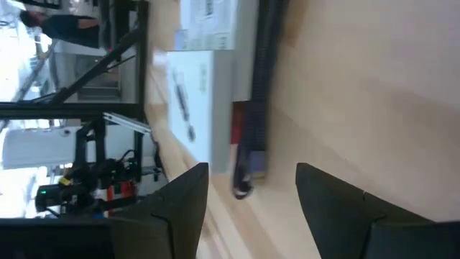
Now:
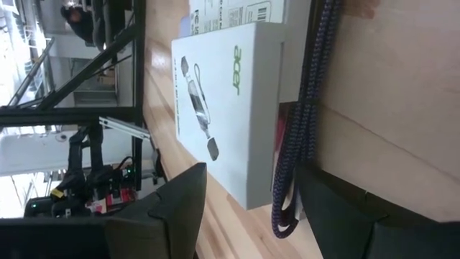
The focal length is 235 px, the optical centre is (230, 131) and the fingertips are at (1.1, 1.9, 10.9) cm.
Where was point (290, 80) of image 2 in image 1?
[241, 87]
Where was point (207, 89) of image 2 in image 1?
[189, 91]
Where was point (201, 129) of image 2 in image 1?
[184, 121]
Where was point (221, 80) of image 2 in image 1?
[196, 85]
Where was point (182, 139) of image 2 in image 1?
[173, 128]
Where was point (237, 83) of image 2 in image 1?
[204, 88]
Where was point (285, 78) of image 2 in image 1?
[237, 85]
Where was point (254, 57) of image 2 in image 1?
[212, 72]
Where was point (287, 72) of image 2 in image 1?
[238, 81]
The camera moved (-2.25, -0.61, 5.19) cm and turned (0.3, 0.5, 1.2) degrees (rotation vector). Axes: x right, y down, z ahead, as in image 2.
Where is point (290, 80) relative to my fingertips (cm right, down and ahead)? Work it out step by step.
Same point in image 1: (241, 87)
Lens distortion: small
Without the rotation = (241, 87) rotated by (-0.3, -0.5, -1.2) degrees = (238, 88)
Disparity in x = 238 - 290 = -52 px
Pixels from centre = 238 - 230 = 8 px
Depth = (focal length * move right - pixels from centre * move ahead) / disparity = (235 * (-2.25) - 8 * 5.19) / (-52) = (-528.75 - 41.52) / (-52) = -570.27 / (-52) = 11.0 cm
Right of the camera = (x - centre x) * depth / focal length = (290 - 230) * 11.0 / 235 = 2.8 cm
Down from the camera = (y - centre y) * depth / focal length = (80 - 131) * 11.0 / 235 = -2.4 cm
Offset = (right, down, depth) - fingertips = (2.8, -2.4, 11.0) - (1.1, 1.9, 10.9) = (1.7, -4.3, 0.1) cm
Would the fingertips close on that exact spot? no
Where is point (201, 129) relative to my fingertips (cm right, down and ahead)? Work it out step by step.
Same point in image 1: (184, 121)
Lens distortion: small
Without the rotation = (184, 121) rotated by (-0.3, -0.5, -1.2) degrees = (182, 123)
Disparity in x = 182 - 201 = -19 px
Pixels from centre = 182 - 230 = -48 px
Depth = (focal length * move right - pixels from centre * move ahead) / disparity = (235 * (-2.25) - (-48) * 5.19) / (-19) = (-528.75 - (-249.12)) / (-19) = -279.63 / (-19) = 14.7 cm
Right of the camera = (x - centre x) * depth / focal length = (201 - 230) * 14.7 / 235 = -1.8 cm
Down from the camera = (y - centre y) * depth / focal length = (129 - 131) * 14.7 / 235 = -0.1 cm
Offset = (right, down, depth) - fingertips = (-1.8, -0.1, 14.7) - (1.1, 1.9, 10.9) = (-2.9, -2.0, 3.8) cm
Would the fingertips close on that exact spot? no
